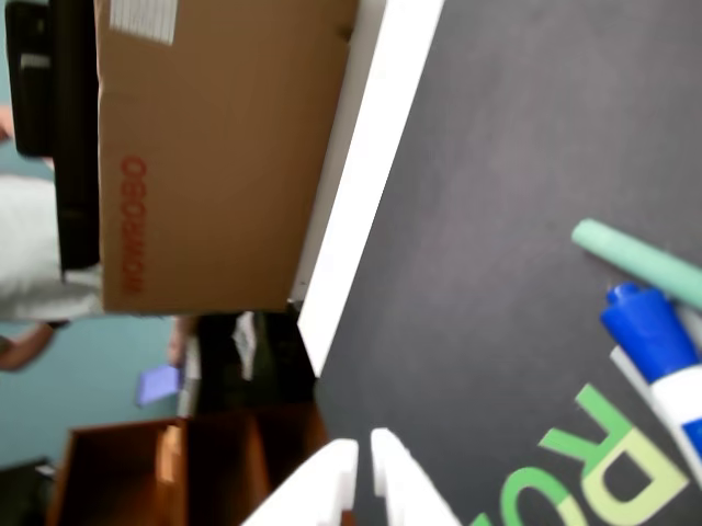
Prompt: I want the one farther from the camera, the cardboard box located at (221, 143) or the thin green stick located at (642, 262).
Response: The cardboard box.

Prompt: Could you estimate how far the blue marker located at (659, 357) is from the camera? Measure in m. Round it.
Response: ~0.10m.

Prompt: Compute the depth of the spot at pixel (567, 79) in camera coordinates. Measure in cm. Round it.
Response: ~15cm.

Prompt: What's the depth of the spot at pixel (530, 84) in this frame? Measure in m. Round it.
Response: ~0.16m.

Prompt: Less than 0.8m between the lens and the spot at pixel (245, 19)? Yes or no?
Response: Yes.

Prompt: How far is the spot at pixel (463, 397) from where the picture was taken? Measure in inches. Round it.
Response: ~7in.

